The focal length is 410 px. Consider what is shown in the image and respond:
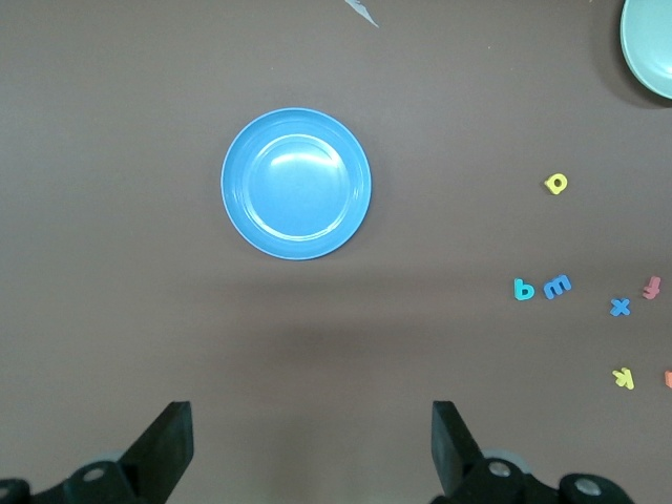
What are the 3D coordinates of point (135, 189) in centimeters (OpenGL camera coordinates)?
(-28.1, 9.3, -55.9)

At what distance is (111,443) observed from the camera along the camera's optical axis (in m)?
0.620

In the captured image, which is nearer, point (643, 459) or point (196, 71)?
point (196, 71)

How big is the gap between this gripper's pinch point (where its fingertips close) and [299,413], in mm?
482

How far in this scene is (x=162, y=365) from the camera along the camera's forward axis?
600 millimetres

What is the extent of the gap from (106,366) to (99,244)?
0.184 meters

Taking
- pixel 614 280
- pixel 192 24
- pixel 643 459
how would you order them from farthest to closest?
pixel 643 459, pixel 614 280, pixel 192 24

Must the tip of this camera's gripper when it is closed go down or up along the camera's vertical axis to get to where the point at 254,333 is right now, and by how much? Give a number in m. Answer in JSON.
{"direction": "down", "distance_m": 0.049}

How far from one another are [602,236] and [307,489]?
58.1 centimetres

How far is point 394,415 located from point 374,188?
33.9 cm

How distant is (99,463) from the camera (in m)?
0.108

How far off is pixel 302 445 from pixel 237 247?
319mm

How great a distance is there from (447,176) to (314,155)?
184 mm

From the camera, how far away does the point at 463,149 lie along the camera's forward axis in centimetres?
55.1

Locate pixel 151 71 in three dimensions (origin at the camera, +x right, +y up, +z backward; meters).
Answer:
(-0.248, 0.244, -0.534)

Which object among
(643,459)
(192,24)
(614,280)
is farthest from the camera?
(643,459)

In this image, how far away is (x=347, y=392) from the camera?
1.989 feet

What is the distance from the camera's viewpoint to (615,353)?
59.9cm

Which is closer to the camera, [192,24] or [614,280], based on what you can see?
[192,24]

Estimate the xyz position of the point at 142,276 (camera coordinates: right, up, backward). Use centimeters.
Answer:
(-28.1, -2.9, -57.9)

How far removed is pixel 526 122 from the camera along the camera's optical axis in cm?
54.6

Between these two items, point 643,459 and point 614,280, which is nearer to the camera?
point 614,280

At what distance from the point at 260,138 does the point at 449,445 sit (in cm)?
48.9

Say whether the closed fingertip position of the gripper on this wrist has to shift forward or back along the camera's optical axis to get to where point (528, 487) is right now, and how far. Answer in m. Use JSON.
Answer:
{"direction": "back", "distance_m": 0.065}

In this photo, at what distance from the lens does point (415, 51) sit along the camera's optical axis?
1.742 feet

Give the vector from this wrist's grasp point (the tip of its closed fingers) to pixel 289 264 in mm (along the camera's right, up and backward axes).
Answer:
(-60, 52, -411)

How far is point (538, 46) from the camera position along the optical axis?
530 millimetres
